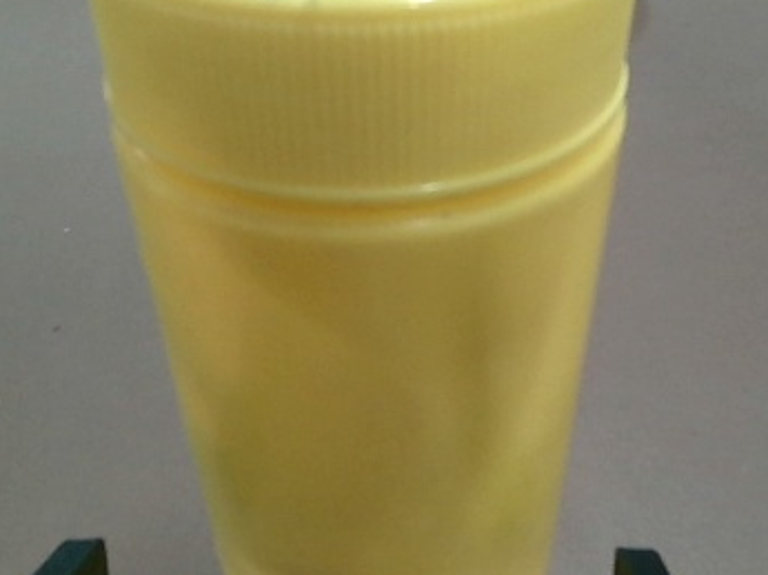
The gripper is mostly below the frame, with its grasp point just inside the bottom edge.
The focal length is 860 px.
- how far to the yellow bottle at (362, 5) from the fingertips
Answer in centimeters. No need to be exact. Say it as you would aloud.
- Twelve centimetres
